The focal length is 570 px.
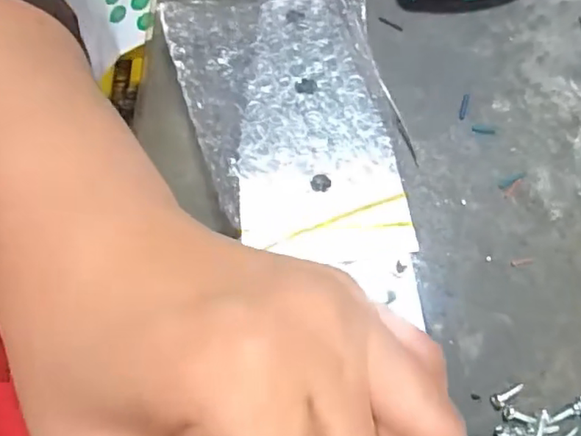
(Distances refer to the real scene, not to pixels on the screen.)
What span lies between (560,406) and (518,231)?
73 millimetres

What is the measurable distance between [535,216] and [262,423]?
0.177 m

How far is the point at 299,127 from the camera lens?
0.769 feet

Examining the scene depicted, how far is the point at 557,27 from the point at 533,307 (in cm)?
14.0

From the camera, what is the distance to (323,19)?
25.8 cm

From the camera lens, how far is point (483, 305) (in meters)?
0.231

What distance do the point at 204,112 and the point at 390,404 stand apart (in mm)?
152

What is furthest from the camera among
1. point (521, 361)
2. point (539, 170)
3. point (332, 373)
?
point (539, 170)

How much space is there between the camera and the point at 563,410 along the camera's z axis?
0.214 meters

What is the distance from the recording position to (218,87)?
0.793 ft

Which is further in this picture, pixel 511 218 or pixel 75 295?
pixel 511 218

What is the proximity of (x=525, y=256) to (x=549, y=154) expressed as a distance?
50mm

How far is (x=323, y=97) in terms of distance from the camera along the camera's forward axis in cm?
24.2

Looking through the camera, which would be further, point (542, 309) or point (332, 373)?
point (542, 309)

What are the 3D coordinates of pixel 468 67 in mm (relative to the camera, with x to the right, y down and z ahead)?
(85, -72, 263)

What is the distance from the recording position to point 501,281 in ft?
0.767

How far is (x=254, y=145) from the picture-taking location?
227mm

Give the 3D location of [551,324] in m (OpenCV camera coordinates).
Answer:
(0.109, 0.044, 0.226)

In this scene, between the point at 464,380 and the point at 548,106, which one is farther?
the point at 548,106

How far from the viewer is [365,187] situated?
0.739 feet

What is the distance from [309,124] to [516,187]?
0.096m

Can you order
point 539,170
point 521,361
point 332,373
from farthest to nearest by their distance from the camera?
point 539,170
point 521,361
point 332,373

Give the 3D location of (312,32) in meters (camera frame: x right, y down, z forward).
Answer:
(0.011, -0.082, 0.255)
